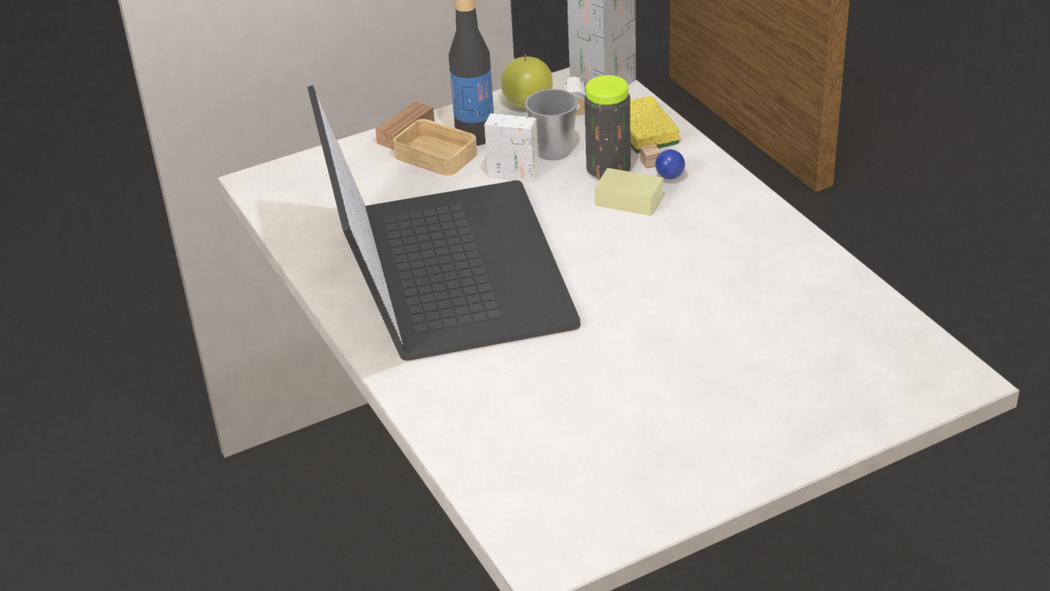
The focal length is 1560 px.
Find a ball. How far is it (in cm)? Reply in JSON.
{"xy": [670, 164], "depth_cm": 220.2}
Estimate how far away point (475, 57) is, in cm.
224.0
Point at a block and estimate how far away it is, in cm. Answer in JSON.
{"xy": [402, 122], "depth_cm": 233.9}
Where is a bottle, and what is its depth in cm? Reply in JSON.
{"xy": [470, 73], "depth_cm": 225.1}
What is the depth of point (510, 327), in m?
1.963
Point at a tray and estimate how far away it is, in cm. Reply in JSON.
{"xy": [435, 147], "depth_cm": 232.3}
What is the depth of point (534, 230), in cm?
212.8
